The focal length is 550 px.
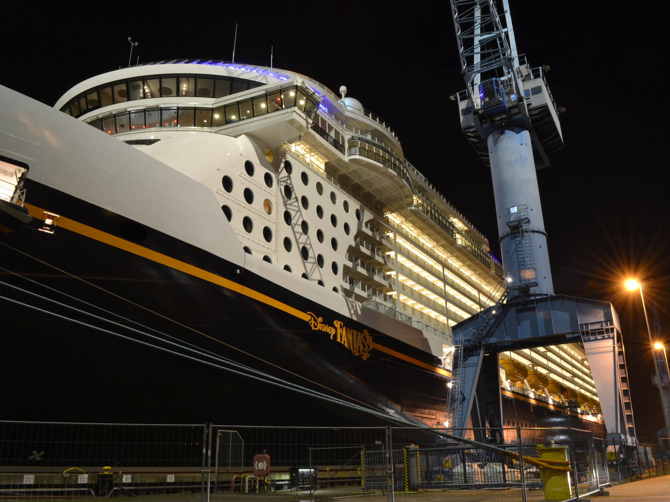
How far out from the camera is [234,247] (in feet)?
38.6

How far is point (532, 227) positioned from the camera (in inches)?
913

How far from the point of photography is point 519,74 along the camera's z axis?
28.0 meters

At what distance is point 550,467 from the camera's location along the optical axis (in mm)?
7755

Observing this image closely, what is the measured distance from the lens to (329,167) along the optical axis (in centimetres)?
1920

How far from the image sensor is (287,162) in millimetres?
16138

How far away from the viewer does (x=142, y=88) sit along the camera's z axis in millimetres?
16365

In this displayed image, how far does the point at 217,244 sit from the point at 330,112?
35.5ft

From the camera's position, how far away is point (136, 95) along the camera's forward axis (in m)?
16.4

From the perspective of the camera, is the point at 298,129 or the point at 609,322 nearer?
the point at 298,129

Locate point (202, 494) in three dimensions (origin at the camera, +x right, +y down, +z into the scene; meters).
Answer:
(-1.62, 2.98, 6.72)

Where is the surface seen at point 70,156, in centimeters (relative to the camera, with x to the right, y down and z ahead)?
(-445, -159, 922)

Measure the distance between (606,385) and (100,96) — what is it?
1941cm

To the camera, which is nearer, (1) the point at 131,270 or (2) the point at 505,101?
(1) the point at 131,270

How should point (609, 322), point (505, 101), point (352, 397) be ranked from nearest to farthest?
1. point (352, 397)
2. point (609, 322)
3. point (505, 101)

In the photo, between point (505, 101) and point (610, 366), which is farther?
point (505, 101)

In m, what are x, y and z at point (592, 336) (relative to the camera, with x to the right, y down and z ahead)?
(9.14, 3.05, 19.53)

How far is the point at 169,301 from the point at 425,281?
1650 centimetres

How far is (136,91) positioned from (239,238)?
6.48 meters

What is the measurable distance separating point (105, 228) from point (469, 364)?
634 inches

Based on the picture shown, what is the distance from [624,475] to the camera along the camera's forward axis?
49.2 feet

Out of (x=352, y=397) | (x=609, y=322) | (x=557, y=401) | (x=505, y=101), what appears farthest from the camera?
(x=557, y=401)

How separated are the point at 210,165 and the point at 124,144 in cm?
320
